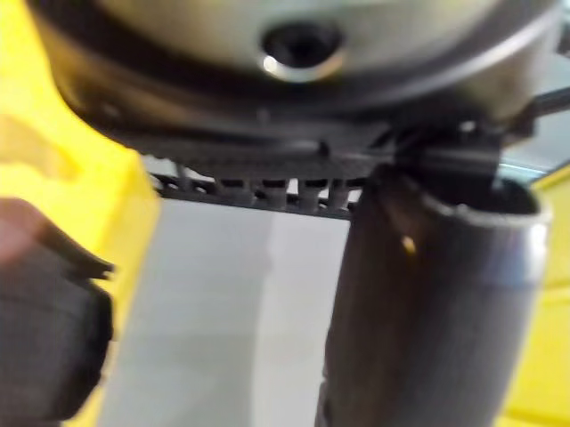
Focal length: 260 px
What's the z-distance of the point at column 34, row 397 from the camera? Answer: 18 cm.
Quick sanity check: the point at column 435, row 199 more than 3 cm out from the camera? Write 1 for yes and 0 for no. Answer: 1
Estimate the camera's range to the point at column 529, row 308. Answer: 4 cm.
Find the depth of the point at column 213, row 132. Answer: 5 cm.
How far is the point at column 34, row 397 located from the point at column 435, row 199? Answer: 28 cm.
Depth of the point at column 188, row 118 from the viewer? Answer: 5 cm.
